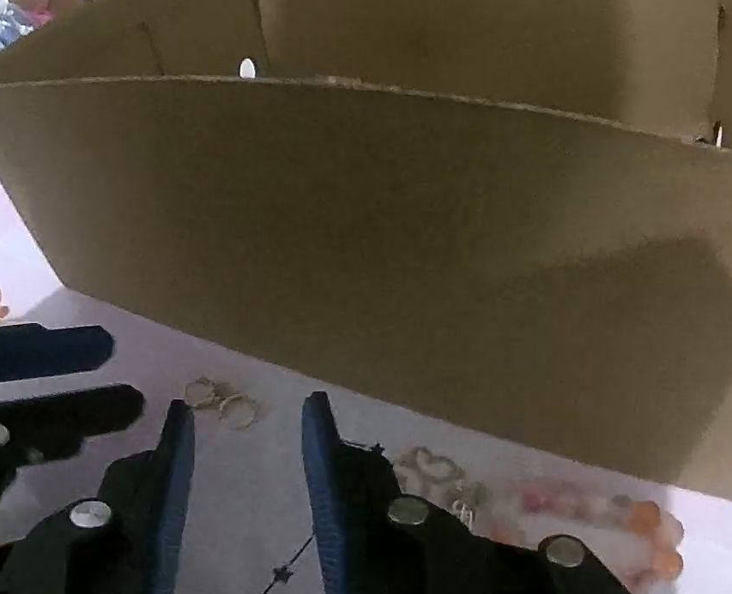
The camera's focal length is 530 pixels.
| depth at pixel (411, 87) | 31 cm |
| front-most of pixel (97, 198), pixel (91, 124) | pixel (91, 124) |
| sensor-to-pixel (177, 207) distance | 14 cm |
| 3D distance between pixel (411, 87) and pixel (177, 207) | 22 cm |
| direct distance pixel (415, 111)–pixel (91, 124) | 9 cm |
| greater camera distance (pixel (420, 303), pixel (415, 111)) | pixel (420, 303) |
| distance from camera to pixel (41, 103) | 12 cm |
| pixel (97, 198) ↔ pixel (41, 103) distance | 4 cm |
